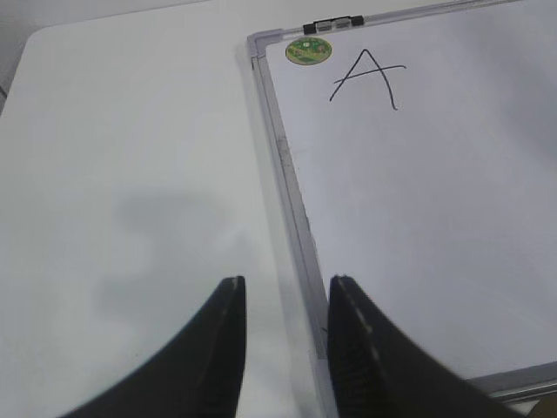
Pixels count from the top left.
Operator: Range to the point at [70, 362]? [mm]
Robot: 329mm.
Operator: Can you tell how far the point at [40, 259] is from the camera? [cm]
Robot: 38.7cm.
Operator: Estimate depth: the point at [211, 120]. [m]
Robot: 0.476m.
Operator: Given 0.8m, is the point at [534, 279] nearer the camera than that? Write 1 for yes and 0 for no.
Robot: 1
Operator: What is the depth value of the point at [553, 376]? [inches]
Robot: 11.4in.
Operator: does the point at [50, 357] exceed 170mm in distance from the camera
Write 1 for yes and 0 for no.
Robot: 1
